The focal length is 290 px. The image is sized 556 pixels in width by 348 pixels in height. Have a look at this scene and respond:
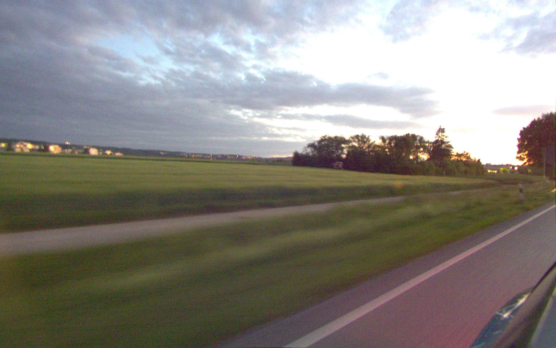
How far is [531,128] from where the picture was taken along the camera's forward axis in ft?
172

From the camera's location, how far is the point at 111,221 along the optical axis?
986cm

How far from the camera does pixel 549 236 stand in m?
6.77

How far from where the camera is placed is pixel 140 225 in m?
9.79

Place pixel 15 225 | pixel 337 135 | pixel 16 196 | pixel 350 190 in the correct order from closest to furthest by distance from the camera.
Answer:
pixel 15 225 < pixel 16 196 < pixel 350 190 < pixel 337 135

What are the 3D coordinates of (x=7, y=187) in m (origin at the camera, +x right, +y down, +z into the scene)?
(-10.09, 0.61, 10.87)

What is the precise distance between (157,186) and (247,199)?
4.35m

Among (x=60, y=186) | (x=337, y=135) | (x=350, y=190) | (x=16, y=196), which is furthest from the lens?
(x=337, y=135)

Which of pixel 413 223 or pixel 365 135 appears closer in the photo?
pixel 413 223

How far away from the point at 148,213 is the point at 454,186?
35.0 metres

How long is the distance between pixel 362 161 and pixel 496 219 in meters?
64.6

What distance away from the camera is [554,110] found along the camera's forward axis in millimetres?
50307

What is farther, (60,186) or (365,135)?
(365,135)

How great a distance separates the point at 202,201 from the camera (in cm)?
1309

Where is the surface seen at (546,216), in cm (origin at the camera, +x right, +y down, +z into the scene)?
(940, 153, 991)

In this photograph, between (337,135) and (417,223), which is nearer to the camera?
(417,223)

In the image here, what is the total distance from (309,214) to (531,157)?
60.2 meters

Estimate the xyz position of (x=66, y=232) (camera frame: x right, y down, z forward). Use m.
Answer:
(-6.14, 1.75, 8.49)

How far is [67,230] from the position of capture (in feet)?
28.7

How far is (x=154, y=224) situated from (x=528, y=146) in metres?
66.1

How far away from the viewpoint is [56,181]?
13.5 meters

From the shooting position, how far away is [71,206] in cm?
1007

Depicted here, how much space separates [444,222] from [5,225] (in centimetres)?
1303
